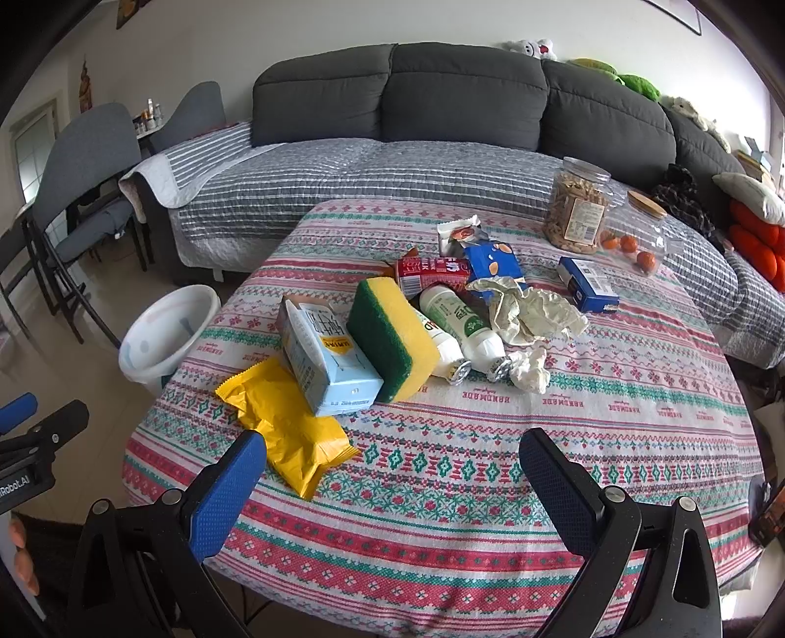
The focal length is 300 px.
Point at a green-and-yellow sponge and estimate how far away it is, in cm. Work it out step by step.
Position in the image: (382, 324)
Endpoints: (367, 279), (414, 392)
Apparent size = sqrt((414 - 367)**2 + (392 - 279)**2) = 122 px
Actual size ~ 9.5 cm
Depth = focal length * actual size / apparent size = 300 * 9.5 / 122 = 23.4 cm
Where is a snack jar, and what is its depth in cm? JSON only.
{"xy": [582, 196], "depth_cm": 35.2}
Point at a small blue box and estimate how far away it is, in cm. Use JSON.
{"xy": [589, 289], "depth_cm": 30.8}
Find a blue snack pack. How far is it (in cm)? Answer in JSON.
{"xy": [489, 257], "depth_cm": 30.3}
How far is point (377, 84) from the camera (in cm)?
77.1
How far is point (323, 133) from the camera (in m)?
0.89
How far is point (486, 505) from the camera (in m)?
0.18
